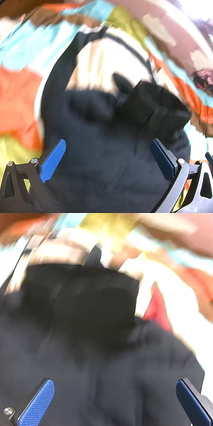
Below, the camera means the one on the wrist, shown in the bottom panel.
Measured in 3D, the distance from the jacket located at (82, 386) to point (187, 318) is 0.265 metres.
The depth of the jacket located at (82, 386) minus the depth of point (46, 390) comes out to 0.114 metres.
Between point (187, 337) and point (46, 390), the distance is 0.279 metres.
